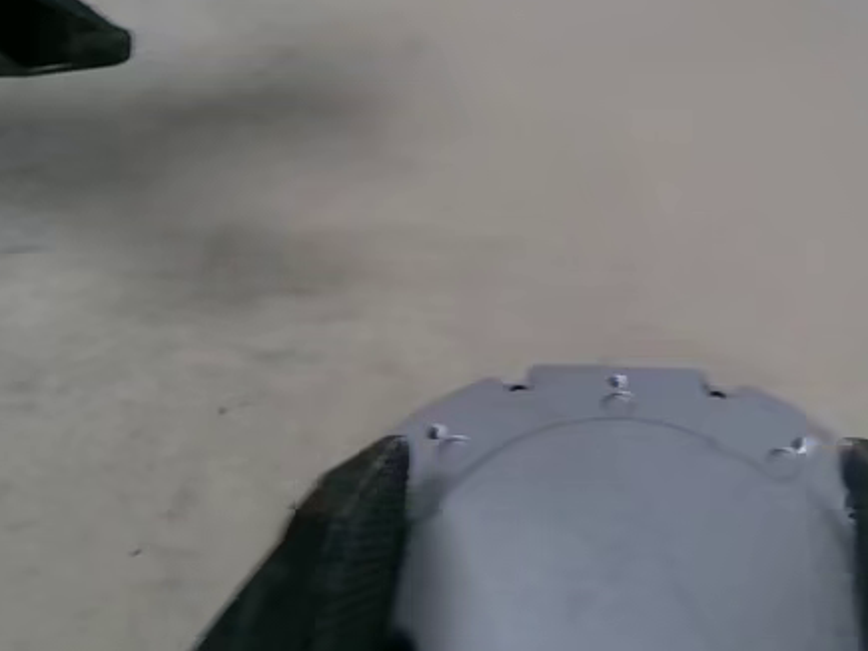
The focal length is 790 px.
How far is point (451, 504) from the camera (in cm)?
9.9
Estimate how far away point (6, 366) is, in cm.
13.7
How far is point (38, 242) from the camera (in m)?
0.159
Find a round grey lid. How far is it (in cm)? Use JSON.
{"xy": [627, 618], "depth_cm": 8.7}
